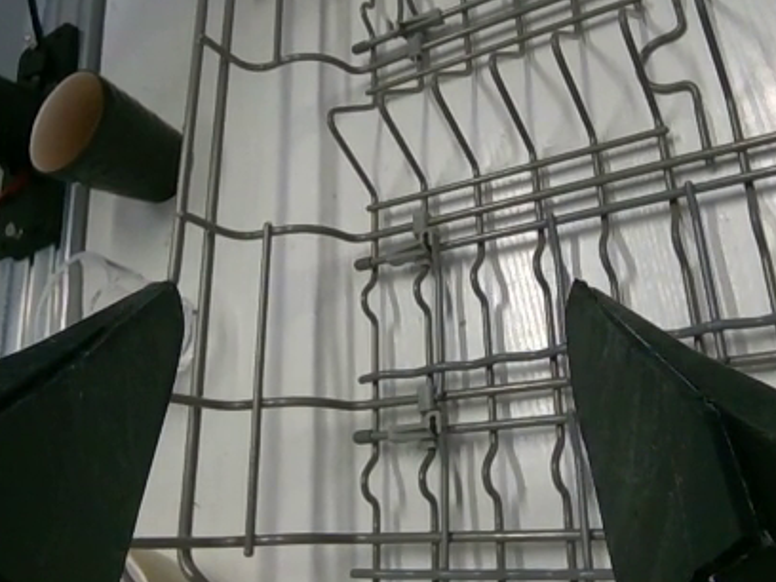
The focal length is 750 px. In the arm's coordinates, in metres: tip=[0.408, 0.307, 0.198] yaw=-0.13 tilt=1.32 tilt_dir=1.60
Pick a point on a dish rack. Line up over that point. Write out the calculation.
Dish rack: pixel (630, 23)
Where the gripper would land: (626, 413)
Gap right in the image ≈ 0.022 m
Gap up in the image ≈ 0.174 m
Image right, in the arm's axes = (cos(yaw), sin(yaw)) = (cos(-0.13), sin(-0.13)) = (0.992, -0.130)
Image up, in the arm's axes = (-sin(yaw), cos(yaw)) = (0.130, 0.992)
Move = gap right · image right + gap up · image up = 0.022 · (0.992, -0.130) + 0.174 · (0.130, 0.992) = (0.044, 0.170) m
Target = tip + move = (0.408, 0.307) + (0.044, 0.170) = (0.452, 0.477) m
Length of the move = √(0.044² + 0.170²) = 0.176 m
Lined up before moving (within 0.02 m)? 0.176 ≥ 0.02, so no
